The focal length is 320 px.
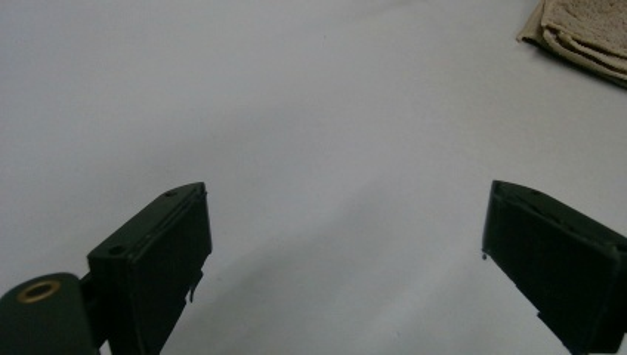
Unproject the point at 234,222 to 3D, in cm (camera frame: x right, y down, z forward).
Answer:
(-3.5, 2.0, 14.1)

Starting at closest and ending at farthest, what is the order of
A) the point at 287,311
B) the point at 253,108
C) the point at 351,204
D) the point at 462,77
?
1. the point at 287,311
2. the point at 351,204
3. the point at 253,108
4. the point at 462,77

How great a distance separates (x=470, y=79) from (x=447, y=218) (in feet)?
0.41

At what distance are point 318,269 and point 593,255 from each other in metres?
0.09

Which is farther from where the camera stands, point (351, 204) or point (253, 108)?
point (253, 108)

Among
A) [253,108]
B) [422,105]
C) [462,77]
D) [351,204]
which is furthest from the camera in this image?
[462,77]

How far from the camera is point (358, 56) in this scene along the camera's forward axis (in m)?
0.23

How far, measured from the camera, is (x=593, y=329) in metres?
0.06

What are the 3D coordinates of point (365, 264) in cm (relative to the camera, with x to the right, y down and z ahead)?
(2.2, 3.7, 13.8)

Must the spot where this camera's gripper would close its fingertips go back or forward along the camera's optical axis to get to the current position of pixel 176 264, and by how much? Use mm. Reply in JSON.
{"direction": "back", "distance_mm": 38}

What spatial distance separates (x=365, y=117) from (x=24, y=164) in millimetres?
170

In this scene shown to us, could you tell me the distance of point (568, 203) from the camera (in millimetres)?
175

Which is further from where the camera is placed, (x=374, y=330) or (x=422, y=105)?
(x=422, y=105)

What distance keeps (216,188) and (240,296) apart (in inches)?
2.01

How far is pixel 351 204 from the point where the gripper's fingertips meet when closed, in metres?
0.04

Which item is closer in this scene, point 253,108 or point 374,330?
point 374,330

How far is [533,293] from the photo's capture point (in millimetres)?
78

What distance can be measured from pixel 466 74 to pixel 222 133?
7.07 inches

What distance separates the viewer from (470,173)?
177 millimetres

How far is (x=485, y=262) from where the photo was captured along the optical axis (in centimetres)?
14.7

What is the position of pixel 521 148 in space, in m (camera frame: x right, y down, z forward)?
(0.127, -0.018, 0.195)

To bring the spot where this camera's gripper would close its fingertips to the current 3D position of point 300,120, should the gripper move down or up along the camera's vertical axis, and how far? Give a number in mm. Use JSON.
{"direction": "up", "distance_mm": 40}

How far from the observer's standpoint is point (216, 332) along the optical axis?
115 millimetres

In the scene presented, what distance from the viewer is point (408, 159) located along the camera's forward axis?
0.18 m

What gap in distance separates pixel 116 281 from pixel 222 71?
16.1 cm

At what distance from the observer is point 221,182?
151mm

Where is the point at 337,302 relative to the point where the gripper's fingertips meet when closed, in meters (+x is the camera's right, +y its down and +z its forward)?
(0.000, 0.042, 0.014)
